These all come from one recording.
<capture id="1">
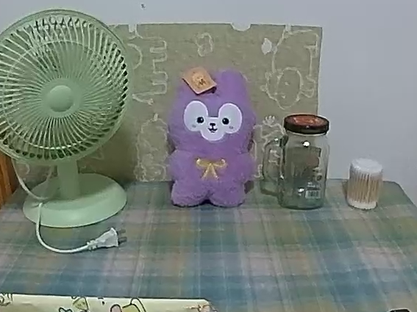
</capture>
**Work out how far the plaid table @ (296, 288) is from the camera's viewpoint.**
around 525 mm

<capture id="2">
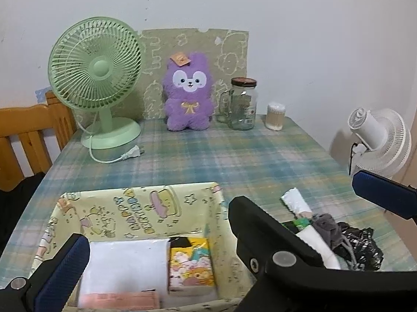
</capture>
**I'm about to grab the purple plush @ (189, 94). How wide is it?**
around 129 mm

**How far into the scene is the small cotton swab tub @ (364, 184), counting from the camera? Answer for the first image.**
around 694 mm

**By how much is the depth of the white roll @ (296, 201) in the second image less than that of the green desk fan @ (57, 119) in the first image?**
221 mm

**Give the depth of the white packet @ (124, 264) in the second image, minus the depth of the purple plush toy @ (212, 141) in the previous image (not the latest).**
-425 mm

